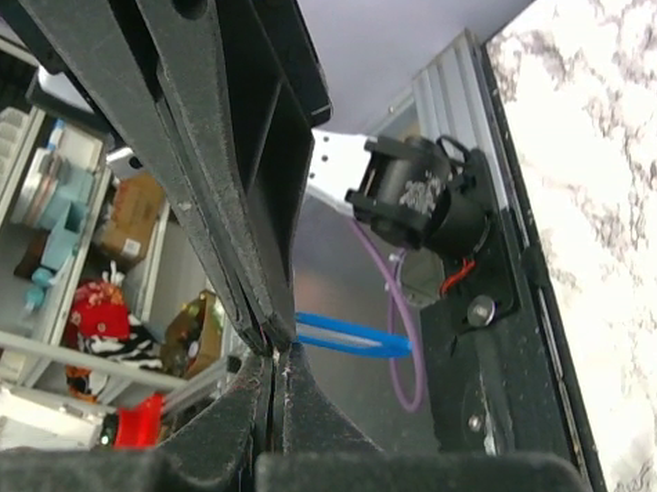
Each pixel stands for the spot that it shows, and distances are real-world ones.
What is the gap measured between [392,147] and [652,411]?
0.273m

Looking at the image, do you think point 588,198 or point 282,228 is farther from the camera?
point 588,198

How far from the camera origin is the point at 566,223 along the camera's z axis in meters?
0.475

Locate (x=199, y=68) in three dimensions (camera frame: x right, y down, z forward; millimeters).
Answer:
(-28, -39, 121)

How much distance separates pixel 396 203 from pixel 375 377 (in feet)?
0.731

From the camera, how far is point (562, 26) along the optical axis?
0.568 meters

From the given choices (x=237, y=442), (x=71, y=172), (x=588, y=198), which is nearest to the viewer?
(x=237, y=442)

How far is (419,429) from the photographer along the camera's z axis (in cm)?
51.7

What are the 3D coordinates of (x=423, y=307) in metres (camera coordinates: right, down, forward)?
(0.100, 0.065, 0.573)

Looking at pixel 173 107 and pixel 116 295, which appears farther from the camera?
pixel 116 295

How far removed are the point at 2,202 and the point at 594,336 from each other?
2.187 metres

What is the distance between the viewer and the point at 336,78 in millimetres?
760

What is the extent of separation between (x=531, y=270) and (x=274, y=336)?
40.7 centimetres

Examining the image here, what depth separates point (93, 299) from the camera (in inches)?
78.98

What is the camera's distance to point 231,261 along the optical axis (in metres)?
0.124

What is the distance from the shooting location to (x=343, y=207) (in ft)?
1.588

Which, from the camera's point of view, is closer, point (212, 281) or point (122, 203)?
point (212, 281)

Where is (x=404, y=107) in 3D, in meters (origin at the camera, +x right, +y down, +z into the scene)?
(0.102, -0.187, 0.752)

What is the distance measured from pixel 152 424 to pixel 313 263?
1.561 ft

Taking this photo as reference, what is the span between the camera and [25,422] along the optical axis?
0.890m

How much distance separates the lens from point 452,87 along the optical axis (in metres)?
0.682

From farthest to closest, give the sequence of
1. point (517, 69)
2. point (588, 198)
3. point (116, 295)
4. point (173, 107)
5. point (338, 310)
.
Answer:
point (116, 295)
point (338, 310)
point (517, 69)
point (588, 198)
point (173, 107)

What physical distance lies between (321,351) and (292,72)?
0.565 metres
